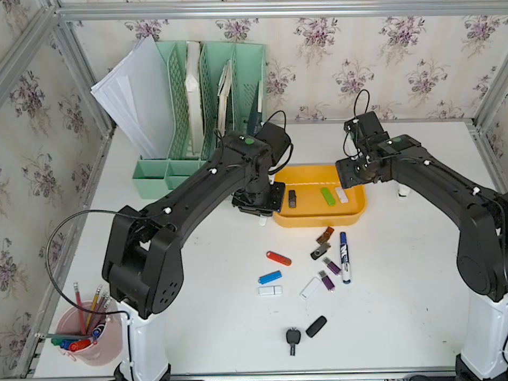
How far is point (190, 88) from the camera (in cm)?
94.6
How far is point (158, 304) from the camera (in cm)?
50.4
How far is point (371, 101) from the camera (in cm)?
123.6
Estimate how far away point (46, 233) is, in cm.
95.4
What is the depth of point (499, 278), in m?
0.523
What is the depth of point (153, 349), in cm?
59.6
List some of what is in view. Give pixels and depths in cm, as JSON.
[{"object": "blue usb drive", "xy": [275, 276], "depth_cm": 91.2}, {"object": "black oval usb drive", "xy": [321, 320], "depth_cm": 84.6}, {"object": "white book in organizer", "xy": [193, 84], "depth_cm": 94.5}, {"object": "white paper stack", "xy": [138, 91], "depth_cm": 96.0}, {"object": "small white usb drive", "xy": [262, 290], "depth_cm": 88.2}, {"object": "red usb drive", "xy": [276, 257], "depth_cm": 94.5}]
